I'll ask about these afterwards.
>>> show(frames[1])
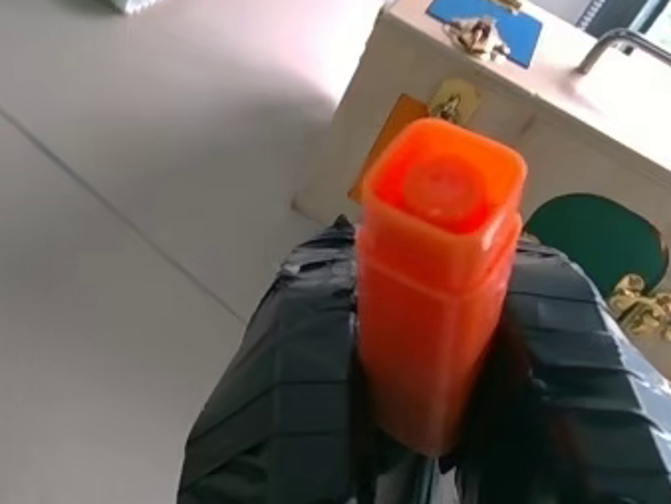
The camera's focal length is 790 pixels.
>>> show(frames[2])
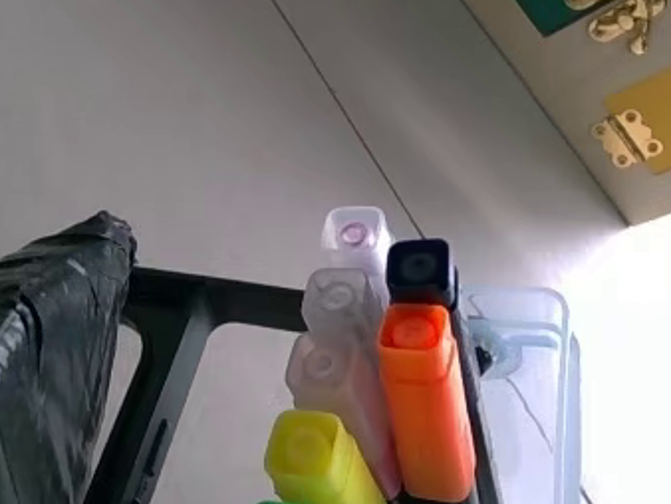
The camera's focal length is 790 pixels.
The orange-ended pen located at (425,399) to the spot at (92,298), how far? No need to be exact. 5 cm
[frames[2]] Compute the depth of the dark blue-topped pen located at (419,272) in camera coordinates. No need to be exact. 11 cm
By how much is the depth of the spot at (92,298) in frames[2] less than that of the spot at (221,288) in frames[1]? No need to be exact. 27 cm
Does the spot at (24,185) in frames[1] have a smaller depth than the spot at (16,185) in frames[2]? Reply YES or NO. NO
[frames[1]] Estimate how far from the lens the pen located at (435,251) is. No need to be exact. 6 cm
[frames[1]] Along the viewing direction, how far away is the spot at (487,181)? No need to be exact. 6 cm
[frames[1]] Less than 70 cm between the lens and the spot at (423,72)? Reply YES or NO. YES
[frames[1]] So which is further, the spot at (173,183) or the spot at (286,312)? the spot at (173,183)
